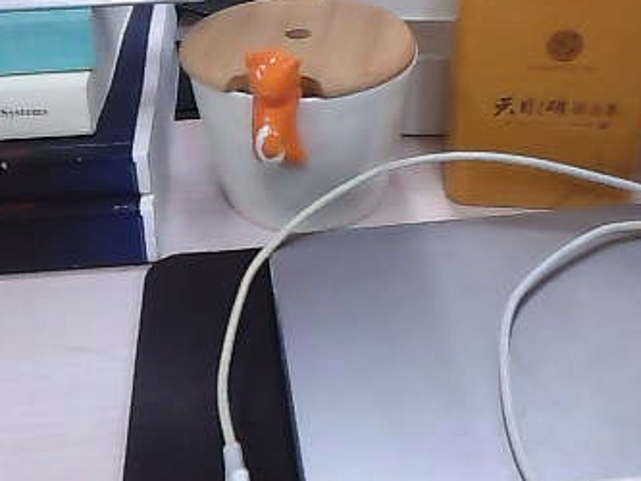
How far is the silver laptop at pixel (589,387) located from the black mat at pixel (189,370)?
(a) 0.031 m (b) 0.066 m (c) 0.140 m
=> c
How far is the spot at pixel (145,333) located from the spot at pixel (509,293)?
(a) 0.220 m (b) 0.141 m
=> b
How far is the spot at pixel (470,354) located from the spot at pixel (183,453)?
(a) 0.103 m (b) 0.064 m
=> a
